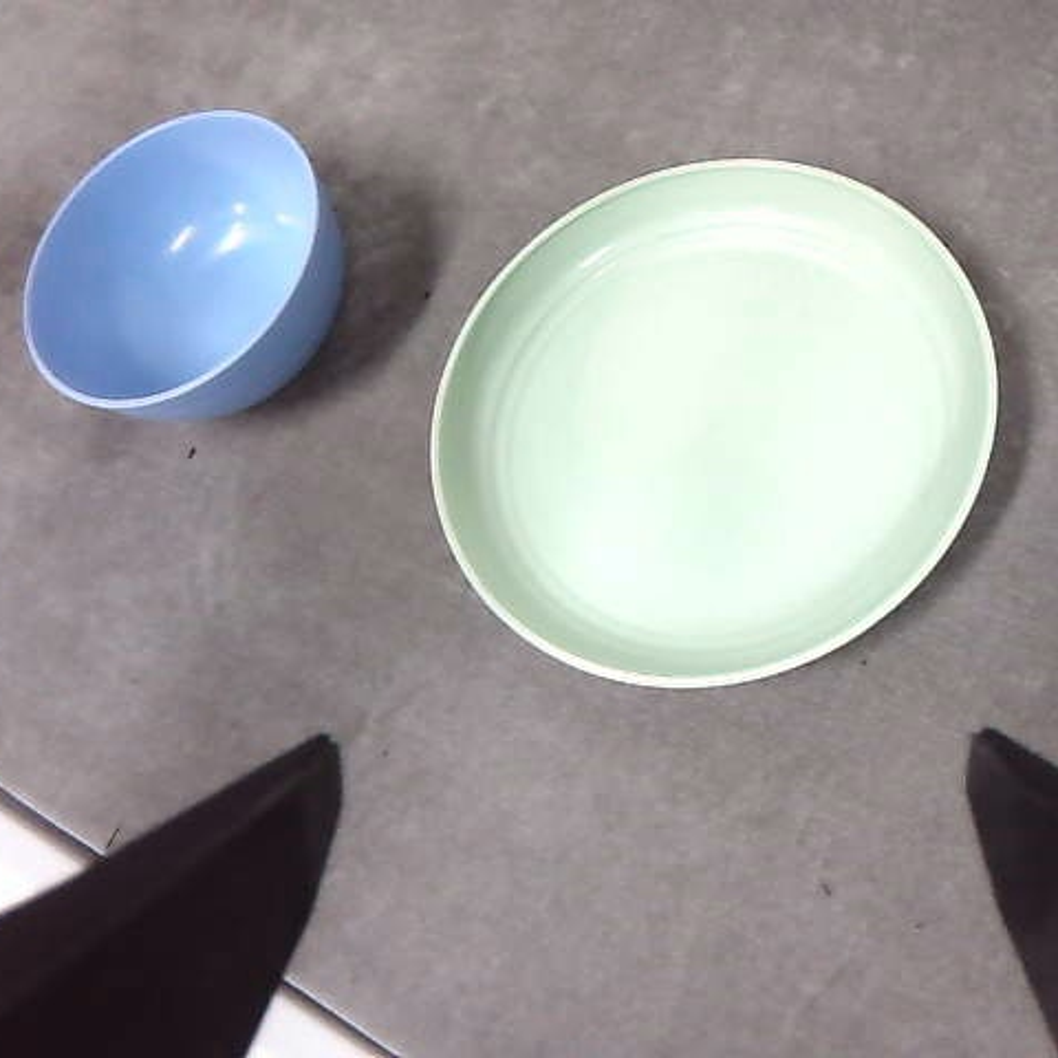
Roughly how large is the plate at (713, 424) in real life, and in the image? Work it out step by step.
Actual size ≈ 19.9 cm
Opposite edges: (433, 424), (992, 424)
Apparent size = 992 - 433 = 559 px
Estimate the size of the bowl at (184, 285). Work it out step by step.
Actual size ≈ 13.3 cm
Opposite edges: (31, 264), (342, 264)
Apparent size = 342 - 31 = 311 px
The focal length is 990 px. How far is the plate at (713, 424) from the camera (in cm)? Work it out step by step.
Depth = focal length · actual size / apparent size = 990 · 19.9 / 559 = 35.2 cm
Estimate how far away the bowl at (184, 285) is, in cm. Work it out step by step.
Depth = focal length · actual size / apparent size = 990 · 13.3 / 311 = 42.3 cm
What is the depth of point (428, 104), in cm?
46.4
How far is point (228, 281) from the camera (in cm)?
44.9
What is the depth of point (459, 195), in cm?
44.1
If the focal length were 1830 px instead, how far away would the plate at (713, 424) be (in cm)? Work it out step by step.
Depth = focal length · actual size / apparent size = 1830 · 19.9 / 559 = 65.1 cm
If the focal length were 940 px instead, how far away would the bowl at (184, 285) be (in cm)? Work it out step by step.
Depth = focal length · actual size / apparent size = 940 · 13.3 / 311 = 40.2 cm
